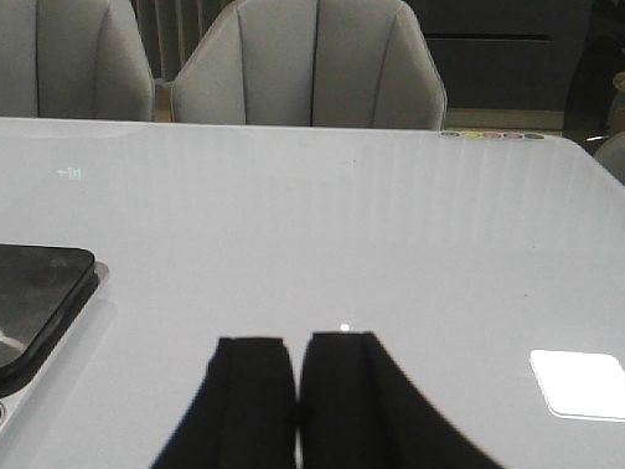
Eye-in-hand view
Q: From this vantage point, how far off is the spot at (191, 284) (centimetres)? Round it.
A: 50cm
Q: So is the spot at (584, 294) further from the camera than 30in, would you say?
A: No
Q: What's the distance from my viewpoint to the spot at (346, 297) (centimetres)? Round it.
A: 49cm
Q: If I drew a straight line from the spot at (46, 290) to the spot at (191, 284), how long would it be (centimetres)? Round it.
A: 12cm
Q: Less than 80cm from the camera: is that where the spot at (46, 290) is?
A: Yes
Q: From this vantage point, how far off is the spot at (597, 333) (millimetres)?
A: 466mm
